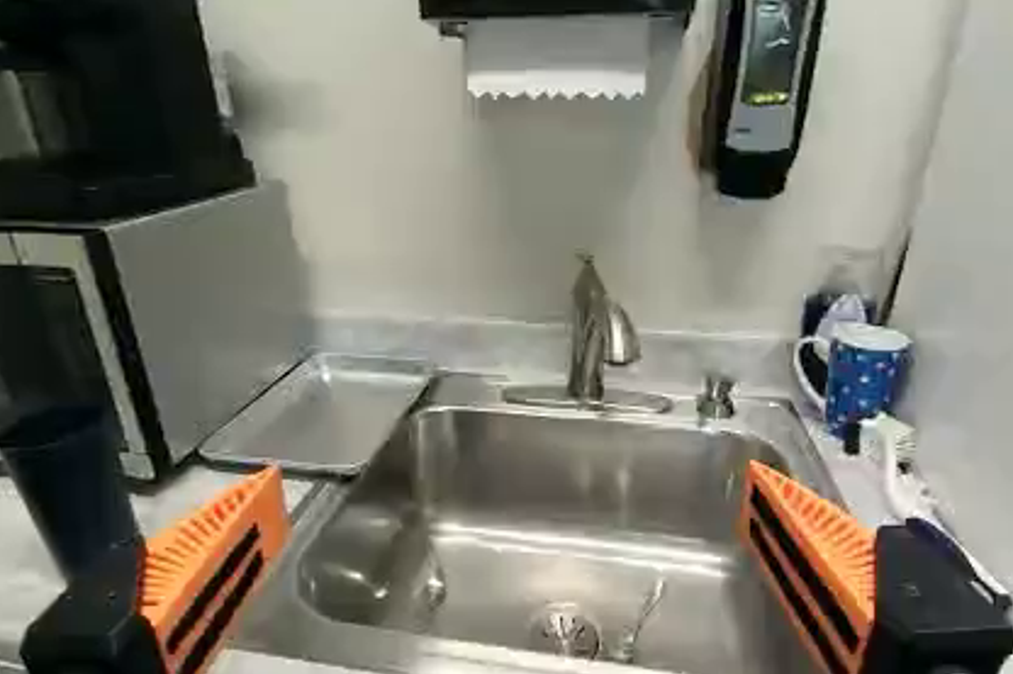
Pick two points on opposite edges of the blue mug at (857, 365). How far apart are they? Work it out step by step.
Real span ≈ 12.5 cm
Edge pixels: (837, 324), (880, 411)
Span in the image = √((880 - 837)² + (411 - 324)²) = 97 px
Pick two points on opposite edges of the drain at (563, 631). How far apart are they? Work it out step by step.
Real span ≈ 9.1 cm
Edge pixels: (532, 631), (600, 631)
Span in the image = 600 - 532 = 68 px
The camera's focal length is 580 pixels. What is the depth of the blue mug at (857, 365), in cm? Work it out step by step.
Depth = focal length · real span / span in the image = 580 · 12.5 / 97 = 74.7 cm
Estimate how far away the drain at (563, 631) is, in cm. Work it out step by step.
Depth = focal length · real span / span in the image = 580 · 9.1 / 68 = 77.6 cm
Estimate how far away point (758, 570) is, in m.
0.787
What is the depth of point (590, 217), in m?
0.911
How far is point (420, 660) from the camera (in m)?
0.496
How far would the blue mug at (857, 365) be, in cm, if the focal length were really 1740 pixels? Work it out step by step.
Depth = focal length · real span / span in the image = 1740 · 12.5 / 97 = 224.2 cm
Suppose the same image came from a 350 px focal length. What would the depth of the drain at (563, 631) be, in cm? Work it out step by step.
Depth = focal length · real span / span in the image = 350 · 9.1 / 68 = 46.8 cm
